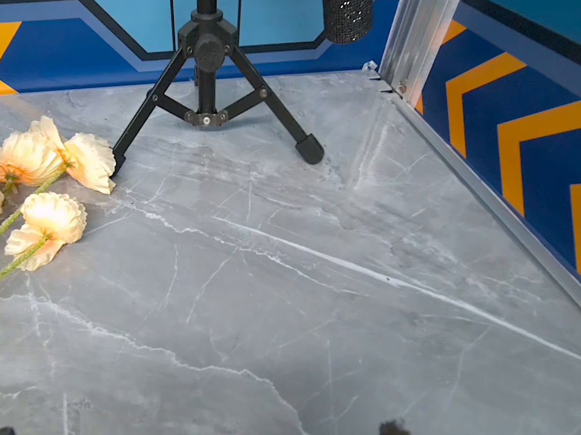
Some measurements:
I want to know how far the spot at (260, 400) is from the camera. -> The distance from the camera to the spot at (260, 400) is 172 mm.
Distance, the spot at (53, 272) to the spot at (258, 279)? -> As the crow flies, the spot at (53, 272) to the spot at (258, 279) is 130 mm.
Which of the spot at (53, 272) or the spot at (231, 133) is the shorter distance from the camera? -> Of the spot at (53, 272) and the spot at (231, 133), nearest the camera position is the spot at (53, 272).
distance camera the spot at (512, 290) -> The estimated depth of the spot at (512, 290) from the camera is 251 mm.
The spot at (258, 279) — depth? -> As far as I can tell, the spot at (258, 279) is 223 mm from the camera.
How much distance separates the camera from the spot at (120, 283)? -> Relative to the camera, the spot at (120, 283) sits at a depth of 202 mm.
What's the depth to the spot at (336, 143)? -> Along the camera's viewing axis, the spot at (336, 143) is 343 mm out.
